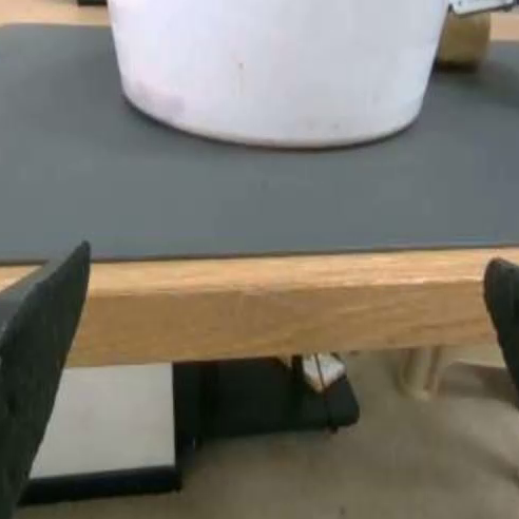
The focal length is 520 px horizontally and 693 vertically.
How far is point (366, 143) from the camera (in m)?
0.30
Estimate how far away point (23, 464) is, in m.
0.10
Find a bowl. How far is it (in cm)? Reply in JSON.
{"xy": [277, 11], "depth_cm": 24.2}
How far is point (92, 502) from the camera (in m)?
1.09
